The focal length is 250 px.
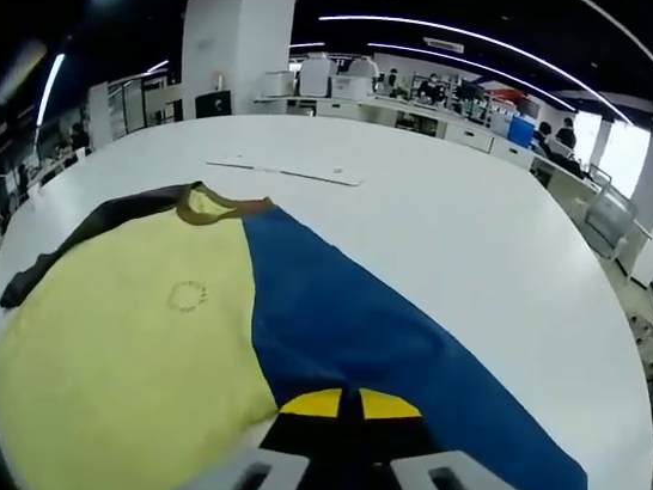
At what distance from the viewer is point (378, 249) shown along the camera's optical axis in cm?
22.9

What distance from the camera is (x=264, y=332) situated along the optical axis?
0.146m

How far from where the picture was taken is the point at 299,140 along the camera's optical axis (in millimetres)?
528

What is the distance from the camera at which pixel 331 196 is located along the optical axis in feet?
1.012

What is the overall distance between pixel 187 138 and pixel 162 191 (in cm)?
48.6

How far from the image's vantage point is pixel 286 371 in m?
0.125

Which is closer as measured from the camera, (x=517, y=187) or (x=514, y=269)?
(x=514, y=269)

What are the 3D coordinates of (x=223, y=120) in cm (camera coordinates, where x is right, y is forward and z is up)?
(-40.4, 83.6, 49.1)

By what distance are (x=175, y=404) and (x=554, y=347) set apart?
0.282 meters

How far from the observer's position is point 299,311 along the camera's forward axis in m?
0.161

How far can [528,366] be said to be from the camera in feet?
0.415

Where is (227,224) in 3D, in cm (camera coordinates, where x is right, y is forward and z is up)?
(-9.9, 24.0, 2.2)

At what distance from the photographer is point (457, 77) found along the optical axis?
158.99 inches

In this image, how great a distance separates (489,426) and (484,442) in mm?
11

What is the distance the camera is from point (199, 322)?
14.5 cm

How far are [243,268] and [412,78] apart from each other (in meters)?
5.987

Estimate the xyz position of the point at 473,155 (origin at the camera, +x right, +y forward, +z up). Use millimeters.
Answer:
(391, 576, 255)

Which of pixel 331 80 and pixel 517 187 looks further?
pixel 331 80

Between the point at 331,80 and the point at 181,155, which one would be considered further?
the point at 331,80

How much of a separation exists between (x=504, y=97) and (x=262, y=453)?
612.2 cm

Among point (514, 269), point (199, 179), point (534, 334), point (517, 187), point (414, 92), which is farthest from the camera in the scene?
point (414, 92)

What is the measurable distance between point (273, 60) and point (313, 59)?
2.874 feet

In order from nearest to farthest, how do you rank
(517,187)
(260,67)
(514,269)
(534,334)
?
(534,334)
(514,269)
(517,187)
(260,67)
